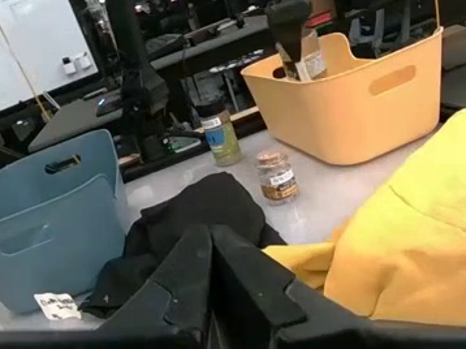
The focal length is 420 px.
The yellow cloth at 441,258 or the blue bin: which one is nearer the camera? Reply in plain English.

Closer: the yellow cloth

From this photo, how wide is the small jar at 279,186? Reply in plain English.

About 3.8 centimetres.

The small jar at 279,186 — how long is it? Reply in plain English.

About 6.5 centimetres.

